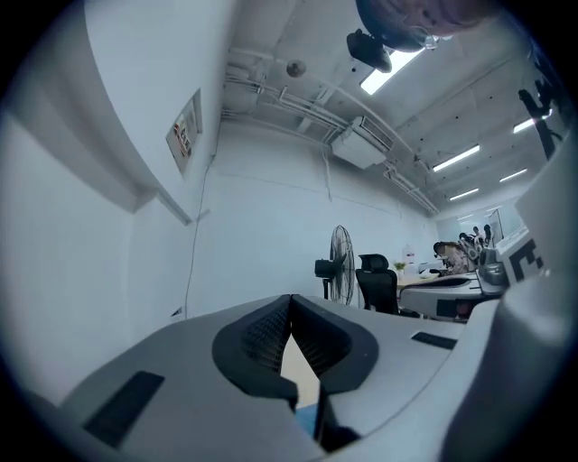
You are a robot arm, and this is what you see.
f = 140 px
<question>which of the surface at (269, 131) and the surface at (213, 244) does the camera see from farther away</question>
<answer>The surface at (269, 131).</answer>
<question>From where this photo was taken, how far away is the surface at (310, 280), in feet? No need to be exact.</question>
<answer>About 6 feet.</answer>
<question>Estimate how far from the lens the surface at (279, 138) is. In feet, please. No need to be exact.</question>
<answer>About 7 feet.</answer>
<question>Give the depth of the surface at (382, 298) relative to the camera. In feet, please. No need to be exact.</question>
<answer>About 4 feet.</answer>
<question>camera to the surface at (290, 249) distance pls
In feet, please. No need to be exact.</question>
<answer>About 6 feet.</answer>
<question>Give me the range from the camera to the surface at (236, 216). In feet, please. No need to be exact.</question>
<answer>About 5 feet.</answer>
